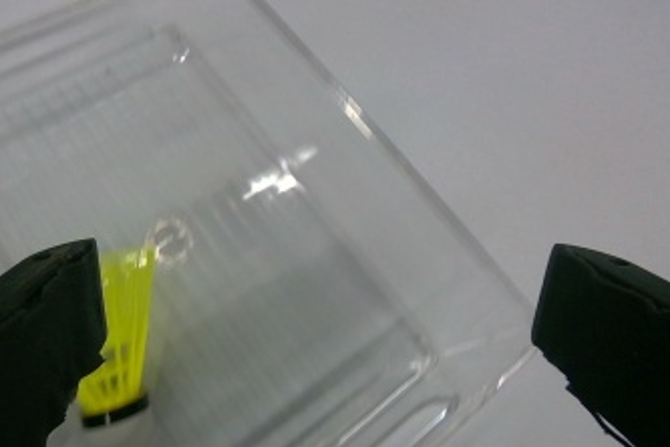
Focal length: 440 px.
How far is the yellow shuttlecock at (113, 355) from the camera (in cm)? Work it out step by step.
Physical span ≈ 7.8 cm
Edge pixels: (110, 421), (120, 252)
Span in pixels = √((120 − 110)² + (421 − 252)²) = 169 px
Distance from the camera = focal length × physical span / span in pixels = 440 × 7.8 / 169 = 20.3 cm
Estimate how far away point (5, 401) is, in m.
0.061
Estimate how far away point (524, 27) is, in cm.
30.2
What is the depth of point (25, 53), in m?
0.250
